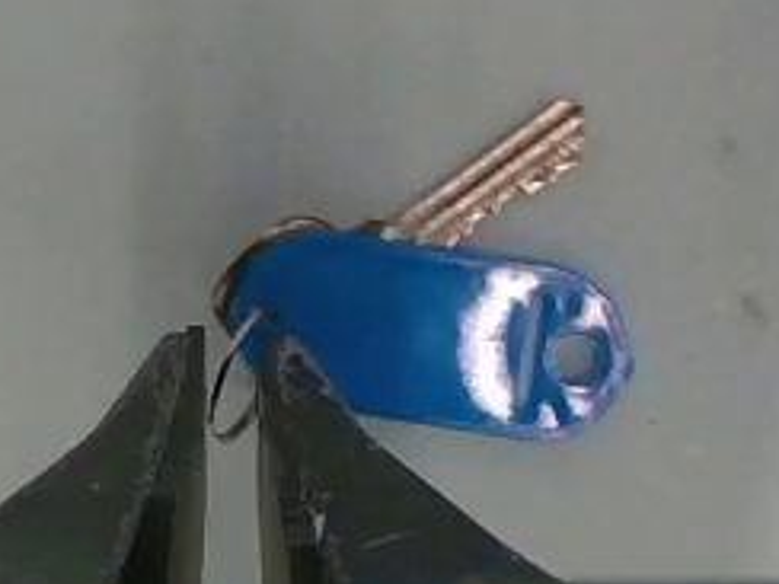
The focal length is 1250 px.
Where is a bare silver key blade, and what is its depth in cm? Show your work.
Pixel: (528, 157)
Opposite edges: (413, 241), (584, 118)
Size in the image = sqrt((584 - 413)^2 + (241 - 118)^2) = 211 px
Physical size: about 2.7 cm
Distance = focal length * physical size / size in the image = 1250 * 2.7 / 211 = 16.0 cm
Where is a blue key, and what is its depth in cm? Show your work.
Pixel: (458, 339)
Opposite edges: (232, 302), (629, 368)
Size in the image = sqrt((629 - 232)^2 + (368 - 302)^2) = 402 px
Physical size: about 5.1 cm
Distance = focal length * physical size / size in the image = 1250 * 5.1 / 402 = 15.9 cm
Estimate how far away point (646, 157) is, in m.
0.16
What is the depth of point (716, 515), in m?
0.16
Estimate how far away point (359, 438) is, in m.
0.11
